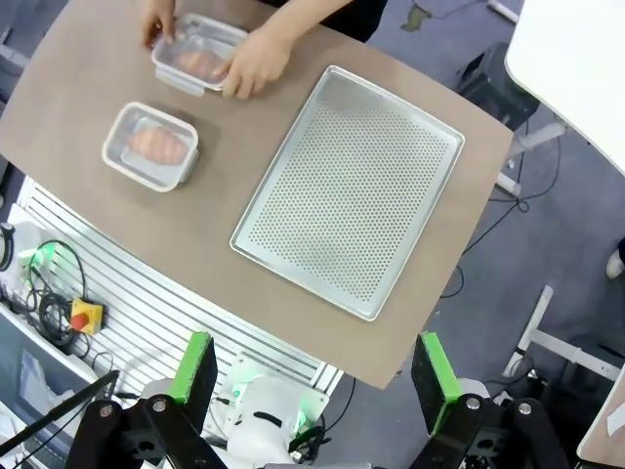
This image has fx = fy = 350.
**Question:** Are the camera and the perforated metal tray at (352, 191) separated by more than 970 millimeters?
**Answer:** nope

**Question:** Are the camera and the point at (201, 262) separated by more than 300 millimeters?
**Answer:** yep

**Question:** Are the camera and the point at (59, 208) separated by more than 400 millimeters?
**Answer:** yep

**Question:** Are the camera and the point at (496, 343) separated by more than 2000 millimeters?
**Answer:** nope

